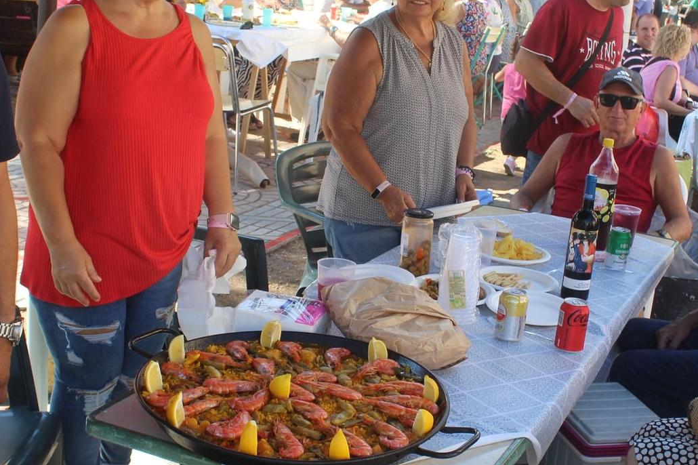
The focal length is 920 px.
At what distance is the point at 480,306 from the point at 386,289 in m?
0.52

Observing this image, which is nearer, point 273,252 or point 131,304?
point 131,304

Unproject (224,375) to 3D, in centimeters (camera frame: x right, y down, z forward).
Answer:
(-30, 35, 222)

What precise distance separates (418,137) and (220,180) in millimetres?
807

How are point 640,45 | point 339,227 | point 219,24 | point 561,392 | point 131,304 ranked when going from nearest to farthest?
point 561,392 < point 131,304 < point 339,227 < point 219,24 < point 640,45

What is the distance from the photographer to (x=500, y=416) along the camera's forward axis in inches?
87.8

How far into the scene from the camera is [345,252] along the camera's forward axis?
11.9 feet

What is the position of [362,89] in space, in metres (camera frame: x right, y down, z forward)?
(0.05, -0.52, 3.35)

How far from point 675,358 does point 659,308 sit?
79 cm

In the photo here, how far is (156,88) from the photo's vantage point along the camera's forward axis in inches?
105

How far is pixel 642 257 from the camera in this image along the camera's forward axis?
12.3 feet

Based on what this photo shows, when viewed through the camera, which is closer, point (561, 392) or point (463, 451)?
point (463, 451)

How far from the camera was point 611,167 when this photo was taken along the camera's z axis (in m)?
3.60

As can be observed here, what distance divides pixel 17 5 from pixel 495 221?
5.82m

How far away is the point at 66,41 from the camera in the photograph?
254 centimetres

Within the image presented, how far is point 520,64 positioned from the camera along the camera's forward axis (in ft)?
16.2

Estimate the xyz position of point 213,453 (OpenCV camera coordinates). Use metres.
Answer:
(-0.27, 0.45, 1.87)

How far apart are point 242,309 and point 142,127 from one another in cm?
60

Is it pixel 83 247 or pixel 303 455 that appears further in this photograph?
pixel 83 247

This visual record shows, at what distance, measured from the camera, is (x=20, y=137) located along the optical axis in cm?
265

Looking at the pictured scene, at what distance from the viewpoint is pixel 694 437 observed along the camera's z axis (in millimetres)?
2815

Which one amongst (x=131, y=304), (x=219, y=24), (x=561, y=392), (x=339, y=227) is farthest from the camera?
(x=219, y=24)

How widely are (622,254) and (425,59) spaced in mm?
1087
